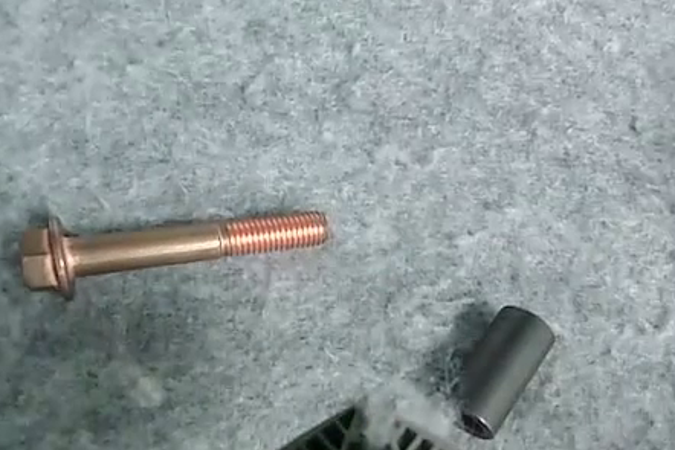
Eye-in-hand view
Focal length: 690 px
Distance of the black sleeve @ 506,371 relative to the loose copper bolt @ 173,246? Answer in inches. 3.6
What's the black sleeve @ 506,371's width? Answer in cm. 1.8
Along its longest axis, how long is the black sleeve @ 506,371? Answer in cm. 3.7
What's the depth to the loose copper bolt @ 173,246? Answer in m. 0.174
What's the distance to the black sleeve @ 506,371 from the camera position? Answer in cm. 18.2
